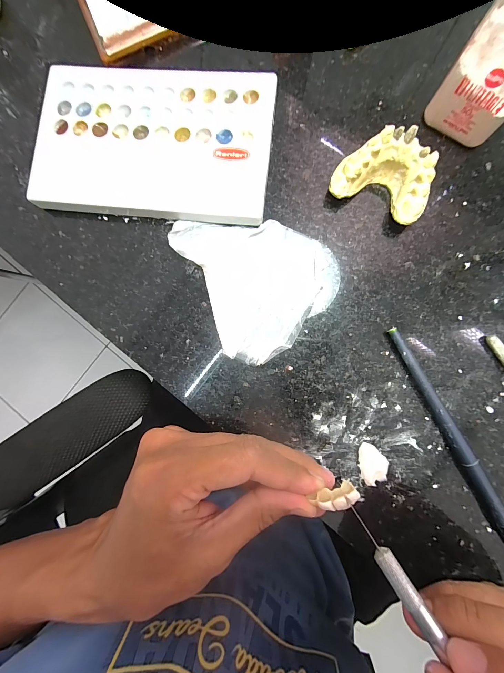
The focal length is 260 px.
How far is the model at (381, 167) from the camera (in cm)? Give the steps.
Edge pixels: (335, 168), (426, 205)
Real span ~ 5.8 cm
Apparent span = sqrt((426 - 335)**2 + (205 - 168)**2) = 98 px
Depth = focal length * real span / apparent span = 260 * 5.8 / 98 = 15.4 cm
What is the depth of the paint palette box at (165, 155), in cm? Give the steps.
Edge pixels: (36, 132), (270, 150)
Real span ~ 15.3 cm
Apparent span = sqrt((270 - 36)**2 + (150 - 132)**2) = 235 px
Depth = focal length * real span / apparent span = 260 * 15.3 / 235 = 16.9 cm
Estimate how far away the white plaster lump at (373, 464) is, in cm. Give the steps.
Edge pixels: (370, 443), (370, 486)
Real span ~ 2.5 cm
Apparent span = 486 - 443 = 43 px
Depth = focal length * real span / apparent span = 260 * 2.5 / 43 = 15.1 cm
